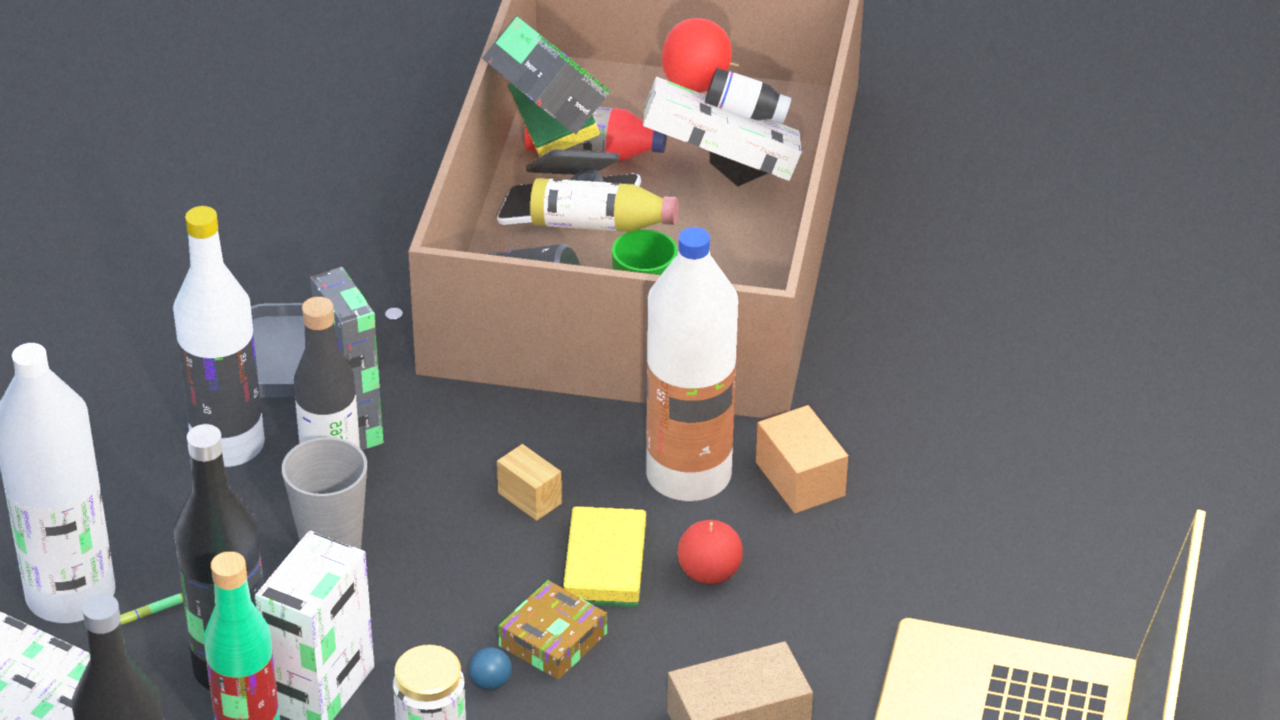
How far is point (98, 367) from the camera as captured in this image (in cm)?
317.6

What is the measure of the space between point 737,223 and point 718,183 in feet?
0.247

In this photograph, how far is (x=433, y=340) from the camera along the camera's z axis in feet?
10.281

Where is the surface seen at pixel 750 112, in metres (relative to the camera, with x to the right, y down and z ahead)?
(0.123, -0.276, 3.315)

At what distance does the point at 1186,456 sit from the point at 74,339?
1190 mm

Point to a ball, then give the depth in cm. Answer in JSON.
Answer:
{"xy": [490, 668], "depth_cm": 280.9}

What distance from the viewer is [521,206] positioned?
131.91 inches

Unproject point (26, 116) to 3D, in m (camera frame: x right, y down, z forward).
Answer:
(-0.723, -0.287, 3.506)

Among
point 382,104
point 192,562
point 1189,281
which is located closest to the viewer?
point 192,562

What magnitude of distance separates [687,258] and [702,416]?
183 millimetres

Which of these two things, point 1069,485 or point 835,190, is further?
point 835,190

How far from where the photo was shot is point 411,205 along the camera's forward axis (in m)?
3.385

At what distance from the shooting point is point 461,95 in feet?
11.621

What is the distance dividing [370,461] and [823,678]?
543 mm

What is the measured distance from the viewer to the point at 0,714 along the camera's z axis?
2793 mm

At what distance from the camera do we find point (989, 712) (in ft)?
9.189

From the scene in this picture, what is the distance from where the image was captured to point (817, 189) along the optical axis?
313.8cm

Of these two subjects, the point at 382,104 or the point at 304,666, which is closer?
the point at 304,666
